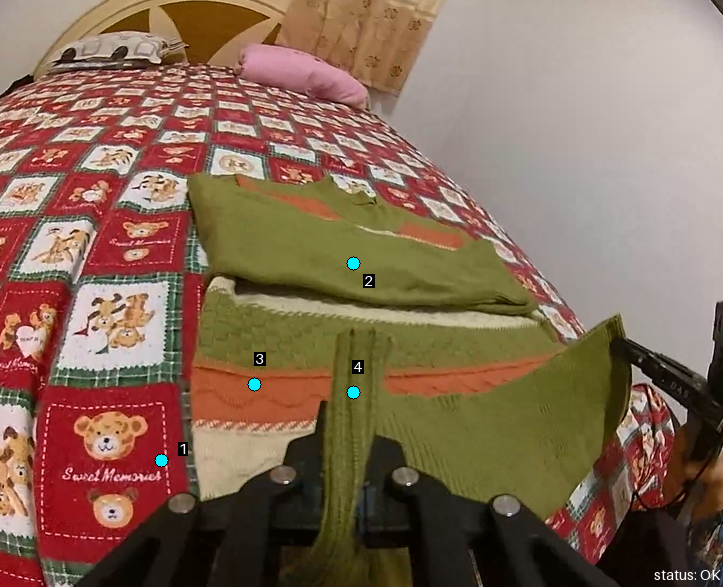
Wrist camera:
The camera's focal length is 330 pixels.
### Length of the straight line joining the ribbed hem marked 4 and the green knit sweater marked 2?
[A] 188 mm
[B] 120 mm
A

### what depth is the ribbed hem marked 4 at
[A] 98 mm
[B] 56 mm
A

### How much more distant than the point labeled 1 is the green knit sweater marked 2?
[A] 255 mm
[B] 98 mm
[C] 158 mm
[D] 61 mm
C

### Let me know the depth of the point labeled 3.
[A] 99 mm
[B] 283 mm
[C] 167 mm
C

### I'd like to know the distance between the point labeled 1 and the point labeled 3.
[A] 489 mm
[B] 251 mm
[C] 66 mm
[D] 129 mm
C

